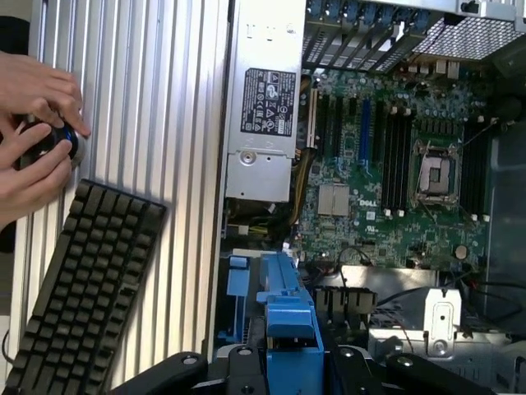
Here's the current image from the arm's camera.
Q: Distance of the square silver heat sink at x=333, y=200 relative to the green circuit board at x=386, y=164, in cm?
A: It comes to 9.8 cm.
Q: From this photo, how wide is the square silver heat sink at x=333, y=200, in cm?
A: Around 4.4 cm, I'd say.
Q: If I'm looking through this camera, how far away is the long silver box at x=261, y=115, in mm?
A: Somewhere near 316 mm.
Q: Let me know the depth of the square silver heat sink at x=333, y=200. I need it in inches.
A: It's 18.3 in away.
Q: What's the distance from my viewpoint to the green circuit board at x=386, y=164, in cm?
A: The depth is 47.7 cm.
